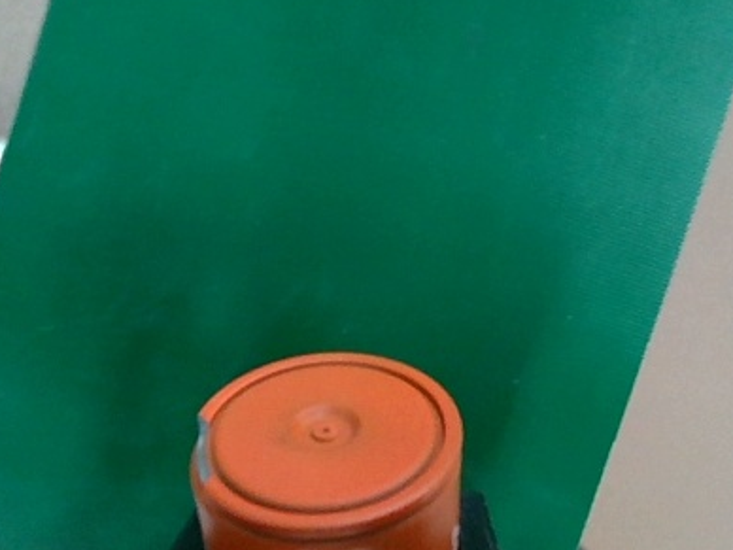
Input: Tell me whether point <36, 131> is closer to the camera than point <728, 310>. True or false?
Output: true
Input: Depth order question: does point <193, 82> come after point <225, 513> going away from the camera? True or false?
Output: true
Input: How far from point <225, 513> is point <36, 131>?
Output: The vector from point <36, 131> to point <225, 513> has a length of 84 mm.
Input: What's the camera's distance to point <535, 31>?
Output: The z-distance from the camera to point <535, 31> is 158 mm.
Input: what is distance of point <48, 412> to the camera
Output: The depth at point <48, 412> is 152 mm.
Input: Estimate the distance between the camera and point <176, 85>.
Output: Point <176, 85> lies at roughly 147 mm from the camera.
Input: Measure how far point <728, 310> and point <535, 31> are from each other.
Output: The straight-line distance between point <728, 310> and point <535, 31> is 160 mm.
